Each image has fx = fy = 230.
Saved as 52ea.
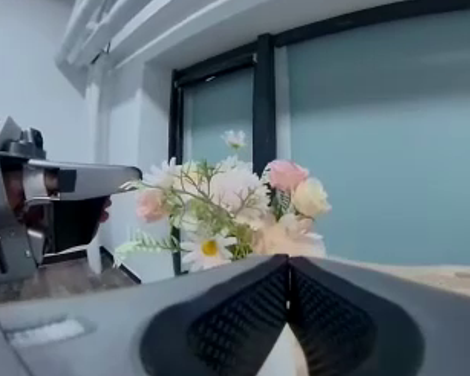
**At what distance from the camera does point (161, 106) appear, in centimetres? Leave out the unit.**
181.4

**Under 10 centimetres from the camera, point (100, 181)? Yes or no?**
No

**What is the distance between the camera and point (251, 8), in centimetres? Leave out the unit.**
90.9

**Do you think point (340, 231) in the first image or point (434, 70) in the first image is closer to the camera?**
point (434, 70) in the first image

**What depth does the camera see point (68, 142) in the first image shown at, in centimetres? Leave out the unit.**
227.4

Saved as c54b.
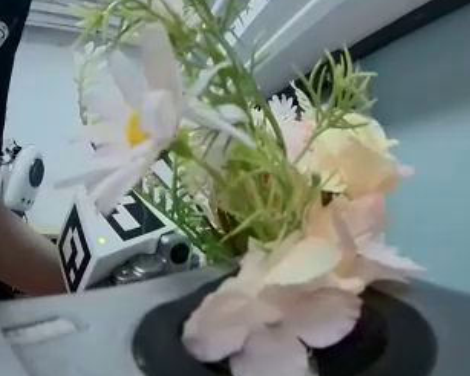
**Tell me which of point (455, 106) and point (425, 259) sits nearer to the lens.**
point (455, 106)

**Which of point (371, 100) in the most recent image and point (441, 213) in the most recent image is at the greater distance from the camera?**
point (371, 100) in the most recent image

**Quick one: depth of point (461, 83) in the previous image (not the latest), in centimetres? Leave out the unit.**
60.6

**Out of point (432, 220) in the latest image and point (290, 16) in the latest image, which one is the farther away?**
point (290, 16) in the latest image

